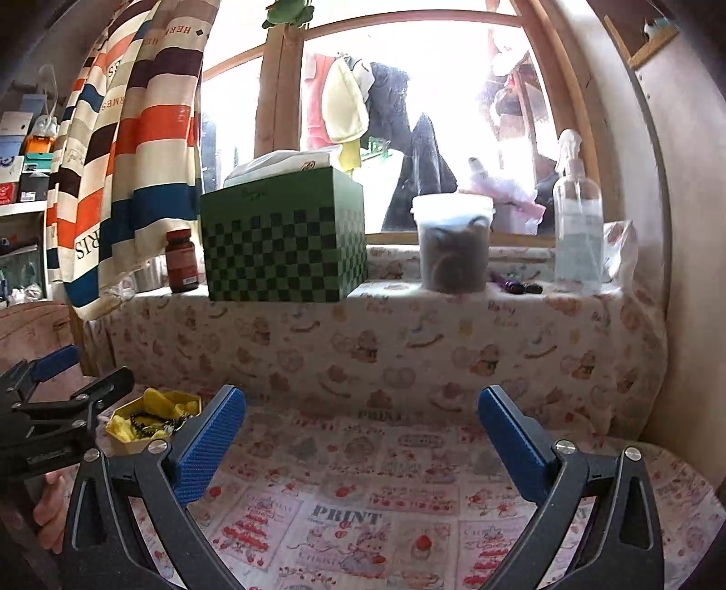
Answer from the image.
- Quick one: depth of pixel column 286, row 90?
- The camera is 16.0 in from pixel column 286, row 90.
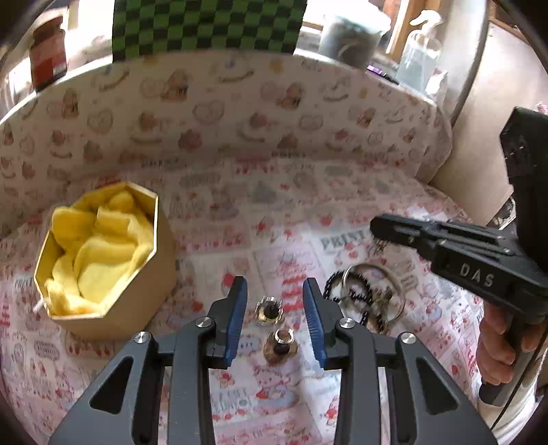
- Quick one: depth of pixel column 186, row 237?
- The camera is 6.6 in from pixel column 186, row 237.
